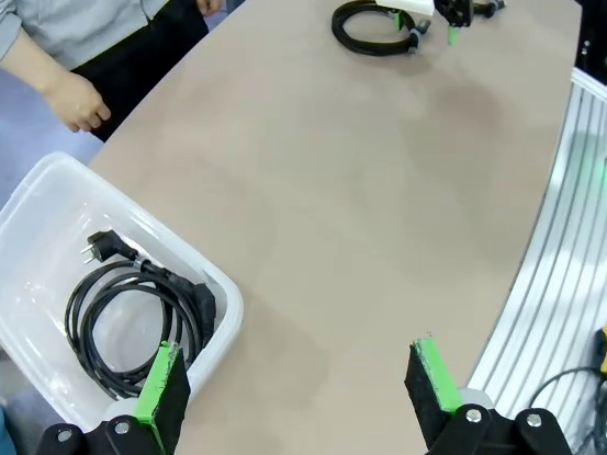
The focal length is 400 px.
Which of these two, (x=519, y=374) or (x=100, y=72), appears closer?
(x=519, y=374)

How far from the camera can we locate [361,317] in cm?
43.8

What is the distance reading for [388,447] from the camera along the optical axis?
380mm

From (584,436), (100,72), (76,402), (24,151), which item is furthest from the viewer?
(24,151)

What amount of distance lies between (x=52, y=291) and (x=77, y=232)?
0.292 ft

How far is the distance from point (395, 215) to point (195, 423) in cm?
34.3

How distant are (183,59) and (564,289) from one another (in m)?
0.755

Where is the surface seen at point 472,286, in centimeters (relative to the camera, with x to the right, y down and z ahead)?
(20.2, 6.9, 44.4)

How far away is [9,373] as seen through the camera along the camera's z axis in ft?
4.214

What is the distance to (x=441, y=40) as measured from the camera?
0.603 meters

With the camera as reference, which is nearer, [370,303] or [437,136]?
[370,303]

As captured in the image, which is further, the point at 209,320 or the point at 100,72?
the point at 100,72

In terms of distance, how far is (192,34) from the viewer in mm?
795

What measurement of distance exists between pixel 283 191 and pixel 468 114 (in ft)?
0.970

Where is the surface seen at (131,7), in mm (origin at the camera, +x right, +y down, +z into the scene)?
(-314, -412, 610)

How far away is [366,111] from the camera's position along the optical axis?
547 millimetres

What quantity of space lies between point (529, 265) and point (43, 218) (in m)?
0.742

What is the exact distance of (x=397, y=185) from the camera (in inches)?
19.65

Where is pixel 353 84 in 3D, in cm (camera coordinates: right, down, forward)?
(7.5, -21.4, 56.8)

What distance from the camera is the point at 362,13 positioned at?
635 millimetres

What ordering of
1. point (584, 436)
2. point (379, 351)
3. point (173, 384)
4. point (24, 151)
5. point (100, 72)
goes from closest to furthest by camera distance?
point (173, 384) < point (379, 351) < point (584, 436) < point (100, 72) < point (24, 151)

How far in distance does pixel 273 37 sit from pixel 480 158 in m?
0.384

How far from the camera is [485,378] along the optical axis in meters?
0.532
